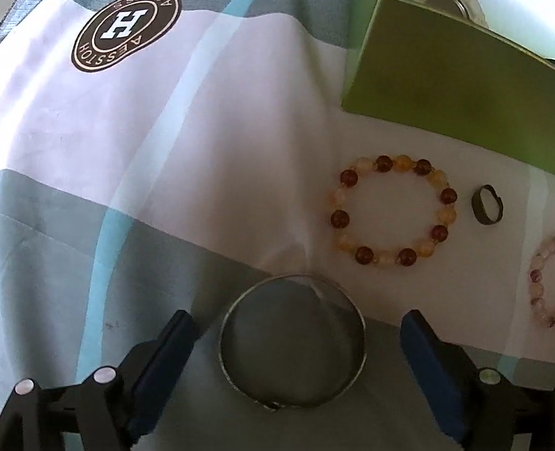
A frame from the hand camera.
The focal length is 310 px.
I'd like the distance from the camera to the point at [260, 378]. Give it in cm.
about 11.5 cm

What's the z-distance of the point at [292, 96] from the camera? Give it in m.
about 0.137 m

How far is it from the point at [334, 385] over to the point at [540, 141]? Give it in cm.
about 15.4 cm

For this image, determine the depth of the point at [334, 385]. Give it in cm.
about 11.4 cm

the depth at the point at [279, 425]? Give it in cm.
about 11.1 cm

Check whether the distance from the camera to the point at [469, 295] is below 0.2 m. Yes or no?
yes

